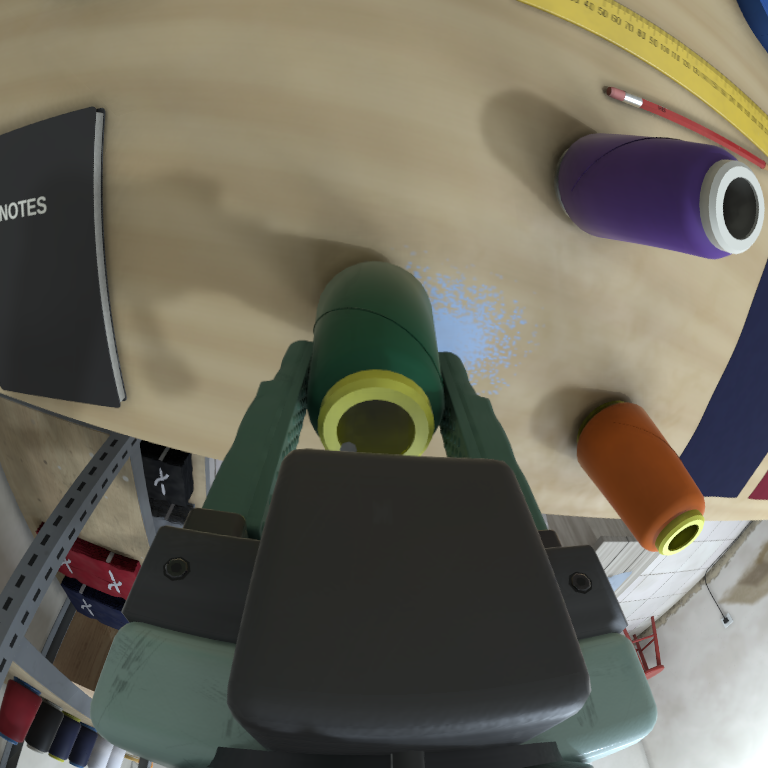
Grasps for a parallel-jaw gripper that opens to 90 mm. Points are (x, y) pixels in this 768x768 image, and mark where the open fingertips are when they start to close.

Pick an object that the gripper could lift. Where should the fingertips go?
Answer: [[613, 534], [700, 462]]

